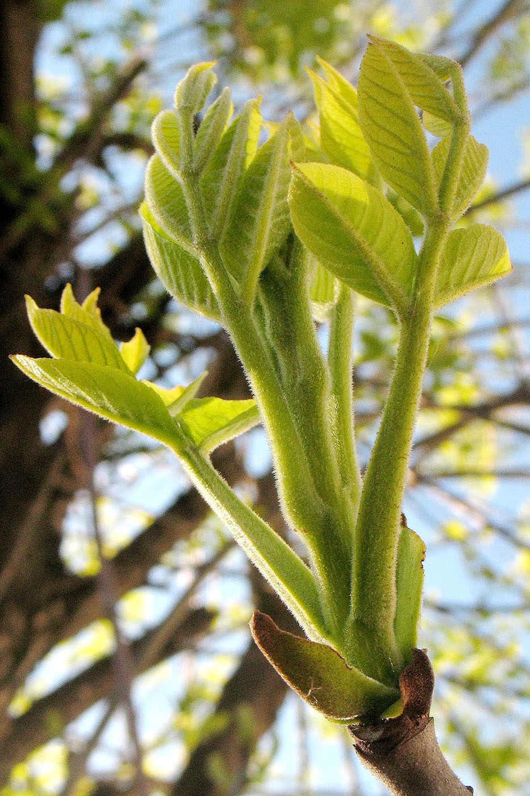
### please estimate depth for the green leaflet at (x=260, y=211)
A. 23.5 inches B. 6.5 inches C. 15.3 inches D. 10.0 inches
B.

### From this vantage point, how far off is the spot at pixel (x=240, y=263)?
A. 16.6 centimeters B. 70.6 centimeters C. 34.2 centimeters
A.

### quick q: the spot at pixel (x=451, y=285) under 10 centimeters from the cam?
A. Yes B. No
B.

